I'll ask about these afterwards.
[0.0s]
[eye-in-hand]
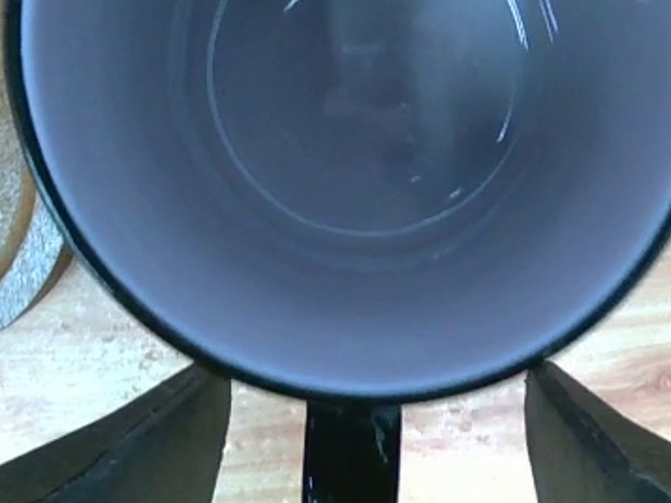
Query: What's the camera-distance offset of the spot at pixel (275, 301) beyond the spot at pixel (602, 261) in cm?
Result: 2.1 cm.
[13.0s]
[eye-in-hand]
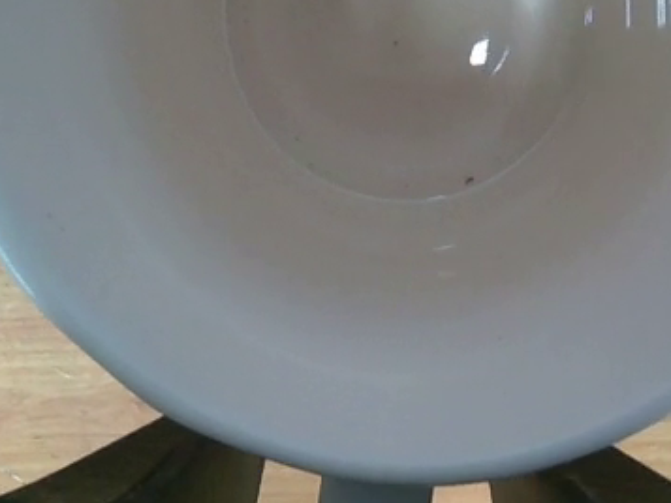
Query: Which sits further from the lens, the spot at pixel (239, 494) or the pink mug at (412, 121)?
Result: The pink mug at (412, 121).
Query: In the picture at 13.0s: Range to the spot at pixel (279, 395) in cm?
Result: 7.8 cm.
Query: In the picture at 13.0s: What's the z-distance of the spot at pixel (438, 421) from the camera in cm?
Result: 7.8 cm.
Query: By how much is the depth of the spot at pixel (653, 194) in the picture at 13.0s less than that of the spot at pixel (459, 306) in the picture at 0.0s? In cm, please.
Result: 3.1 cm.
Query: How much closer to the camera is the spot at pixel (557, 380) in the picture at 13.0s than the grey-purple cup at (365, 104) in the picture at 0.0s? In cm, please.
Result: 9.6 cm.
